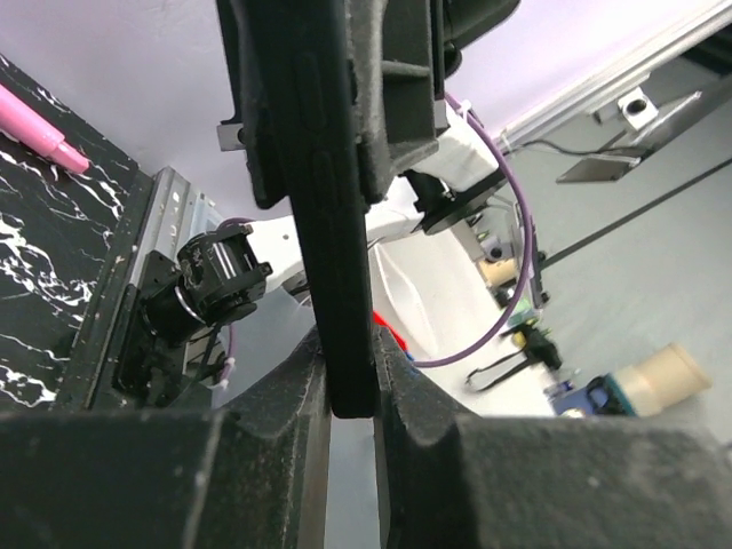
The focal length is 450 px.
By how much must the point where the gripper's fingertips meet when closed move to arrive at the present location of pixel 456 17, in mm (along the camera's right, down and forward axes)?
(48, -139, 57)

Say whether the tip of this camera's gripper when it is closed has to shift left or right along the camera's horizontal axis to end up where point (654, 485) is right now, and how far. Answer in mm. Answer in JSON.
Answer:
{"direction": "right", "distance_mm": 22}

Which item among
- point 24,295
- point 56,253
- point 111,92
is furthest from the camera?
point 111,92

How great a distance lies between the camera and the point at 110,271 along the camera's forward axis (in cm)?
47.9

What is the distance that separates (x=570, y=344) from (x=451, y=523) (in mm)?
2840

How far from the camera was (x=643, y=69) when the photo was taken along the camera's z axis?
658mm

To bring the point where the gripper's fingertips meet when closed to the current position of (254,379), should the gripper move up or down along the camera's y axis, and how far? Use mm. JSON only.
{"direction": "down", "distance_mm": 116}

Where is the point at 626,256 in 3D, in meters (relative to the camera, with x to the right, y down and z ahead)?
(1.608, -0.128, 2.658)

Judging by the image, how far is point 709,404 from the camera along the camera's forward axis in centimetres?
214.0

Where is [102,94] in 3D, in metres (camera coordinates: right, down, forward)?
(-0.332, -0.239, 0.575)

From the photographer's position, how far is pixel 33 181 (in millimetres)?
453

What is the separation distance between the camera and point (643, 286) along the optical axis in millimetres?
2538

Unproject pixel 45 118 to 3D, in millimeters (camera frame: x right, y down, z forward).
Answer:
(-363, -186, 514)

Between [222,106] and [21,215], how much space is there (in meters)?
0.301

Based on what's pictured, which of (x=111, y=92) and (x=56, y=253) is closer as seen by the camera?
(x=56, y=253)

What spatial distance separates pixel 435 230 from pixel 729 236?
2.745 meters

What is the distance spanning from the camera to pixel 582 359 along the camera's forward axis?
98.70 inches

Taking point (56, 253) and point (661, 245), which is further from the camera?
point (661, 245)

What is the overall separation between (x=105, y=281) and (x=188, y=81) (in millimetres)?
292

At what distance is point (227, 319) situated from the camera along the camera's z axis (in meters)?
0.447

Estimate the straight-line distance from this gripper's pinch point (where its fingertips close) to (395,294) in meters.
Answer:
1.231

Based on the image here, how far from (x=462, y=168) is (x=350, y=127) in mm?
401

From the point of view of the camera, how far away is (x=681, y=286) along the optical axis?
2.444 metres

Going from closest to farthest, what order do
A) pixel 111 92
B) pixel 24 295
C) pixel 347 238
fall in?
pixel 347 238 < pixel 24 295 < pixel 111 92

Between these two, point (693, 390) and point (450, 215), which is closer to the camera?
point (450, 215)

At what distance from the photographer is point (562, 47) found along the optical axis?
64.8cm

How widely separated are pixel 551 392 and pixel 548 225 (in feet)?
3.927
